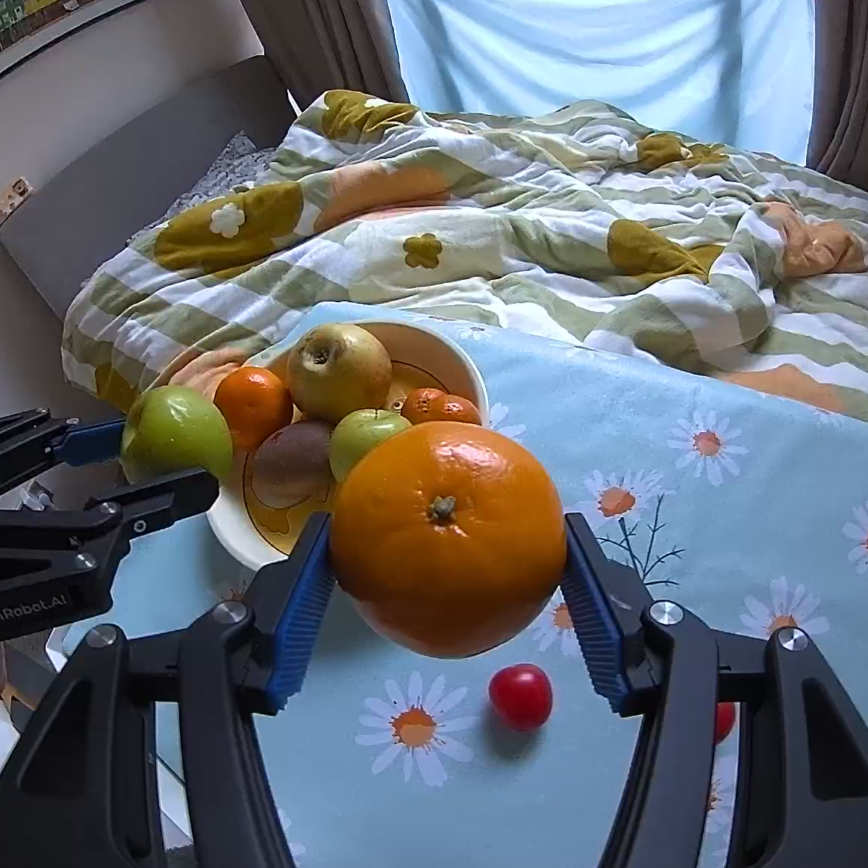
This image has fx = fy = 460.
(1) If you pull the green apple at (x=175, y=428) toward the centre of the photo, on which side of it are you, left or right?
Solution: right
(2) To put a marker next to the orange at (x=448, y=539) on the side nearest the green apple, should it go on the left or right of the orange at (x=448, y=539) in the photo?
Solution: left
(3) Towing the orange at (x=448, y=539) and the small red fruit at (x=519, y=691) away from the lens together, is the small red fruit at (x=519, y=691) the trailing one?
Solution: no
(4) For a time-of-flight sensor at the lens, would the green apple or the orange at (x=448, y=539) return its echo later? Answer the green apple or the orange at (x=448, y=539).
Solution: the green apple
